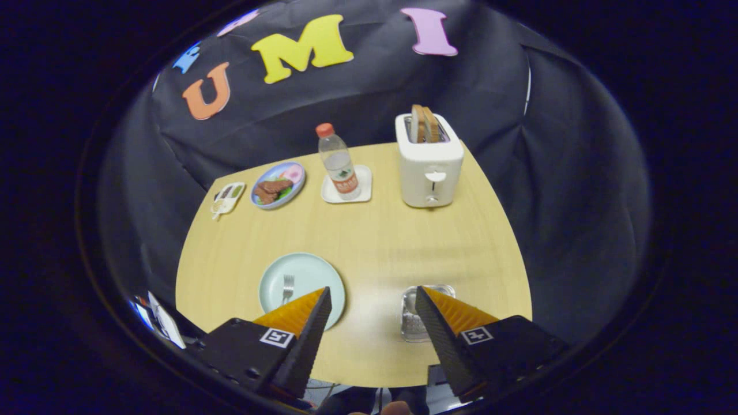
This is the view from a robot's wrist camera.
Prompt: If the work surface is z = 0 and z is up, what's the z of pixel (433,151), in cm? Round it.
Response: 17 cm

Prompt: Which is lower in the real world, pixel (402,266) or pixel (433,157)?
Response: Pixel (402,266)

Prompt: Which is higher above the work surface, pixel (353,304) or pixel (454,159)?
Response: Pixel (454,159)

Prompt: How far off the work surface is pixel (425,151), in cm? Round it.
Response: 17 cm

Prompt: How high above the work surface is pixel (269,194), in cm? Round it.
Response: 3 cm

